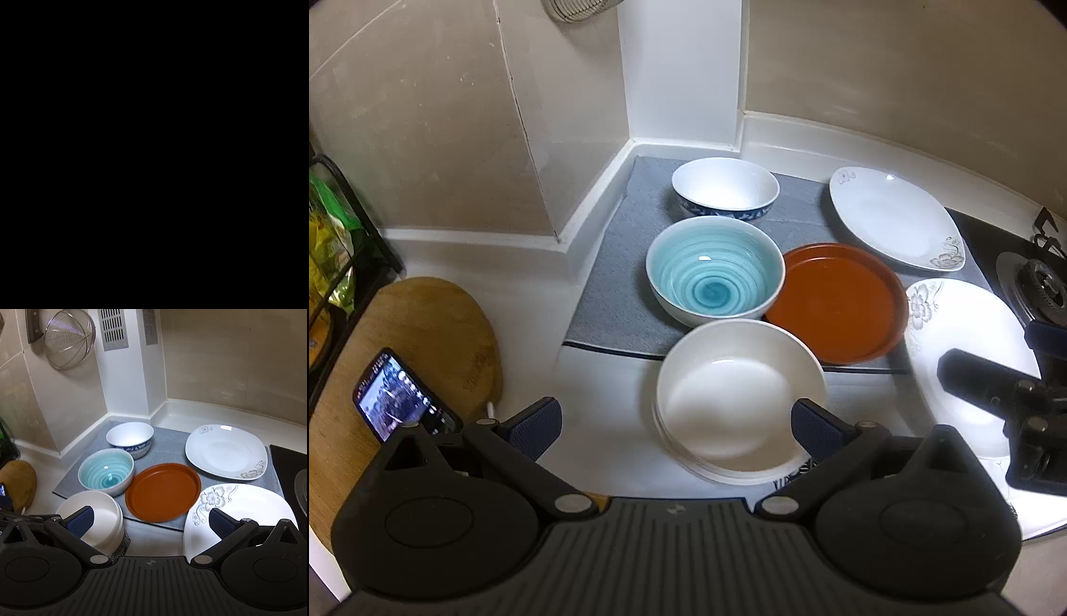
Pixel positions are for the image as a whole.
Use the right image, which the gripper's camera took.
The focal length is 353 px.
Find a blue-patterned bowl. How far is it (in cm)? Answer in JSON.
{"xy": [726, 194], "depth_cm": 40.6}
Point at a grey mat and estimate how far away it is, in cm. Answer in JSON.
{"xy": [612, 283], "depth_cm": 35.0}
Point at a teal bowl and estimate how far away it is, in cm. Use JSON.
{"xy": [714, 275], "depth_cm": 35.1}
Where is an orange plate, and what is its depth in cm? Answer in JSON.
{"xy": [839, 302], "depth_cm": 32.7}
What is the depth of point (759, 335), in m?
0.269
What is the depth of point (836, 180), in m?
0.430
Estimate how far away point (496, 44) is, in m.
0.168
